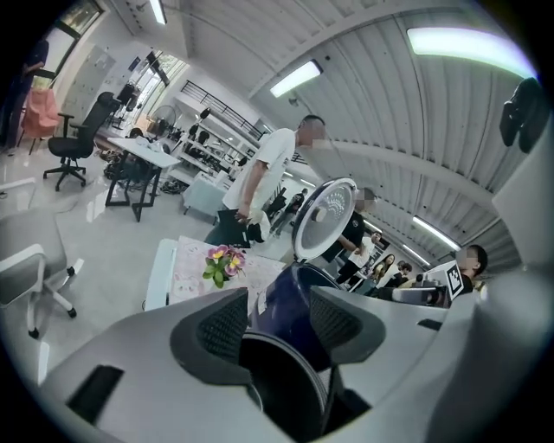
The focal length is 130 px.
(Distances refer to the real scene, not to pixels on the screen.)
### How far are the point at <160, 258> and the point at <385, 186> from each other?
Roughly 3.91 metres.

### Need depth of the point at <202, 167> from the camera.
Roughly 2.61 metres.

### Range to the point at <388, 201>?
Roughly 3.00 metres.

